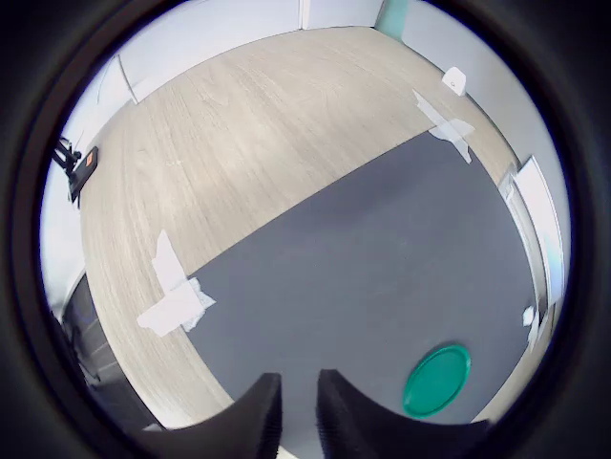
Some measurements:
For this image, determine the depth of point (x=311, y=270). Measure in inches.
8.9
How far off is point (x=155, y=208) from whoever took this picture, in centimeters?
23.6
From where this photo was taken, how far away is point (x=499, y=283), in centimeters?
22.5
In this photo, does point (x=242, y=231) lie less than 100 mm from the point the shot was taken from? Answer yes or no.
No.
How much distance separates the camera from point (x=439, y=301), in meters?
0.220
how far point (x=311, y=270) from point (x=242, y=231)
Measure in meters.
0.069
